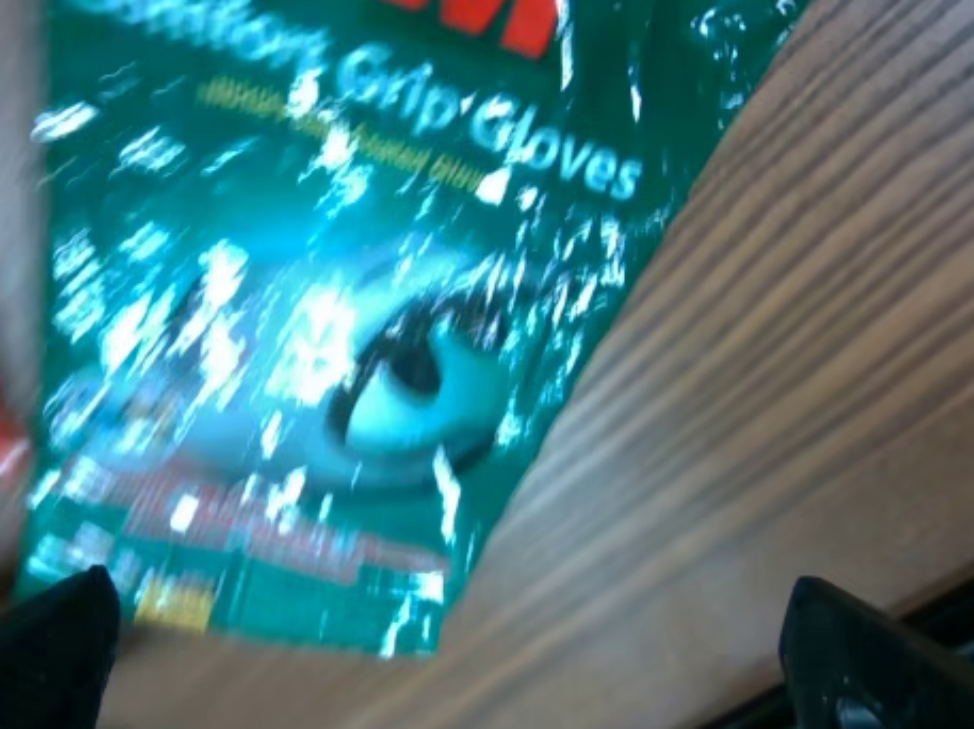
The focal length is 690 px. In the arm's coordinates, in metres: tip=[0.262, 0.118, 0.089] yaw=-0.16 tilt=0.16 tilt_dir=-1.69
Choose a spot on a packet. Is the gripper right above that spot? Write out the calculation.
Packet: at (378, 160)
Going straight down, the gripper lands at: (450, 299)
Offset right in the image ~ -0.016 m
Offset up in the image ~ 0.034 m
Image right, in the arm's axes = (cos(yaw), sin(yaw)) = (cos(-0.16), sin(-0.16)) = (0.987, -0.159)
Image up, in the arm's axes = (-sin(yaw), cos(yaw)) = (0.159, 0.987)
Move = offset right * image right + offset up * image up = -0.016 * (0.987, -0.159) + 0.034 * (0.159, 0.987) = (-0.010, 0.036) m
New position = tip + move = (0.262, 0.118) + (-0.010, 0.036) = (0.252, 0.154) m
Length of the move = sqrt((-0.010)**2 + 0.036**2) = 0.037 m
Lined up (within 0.02 m)? 0.037 >= 0.02, so no
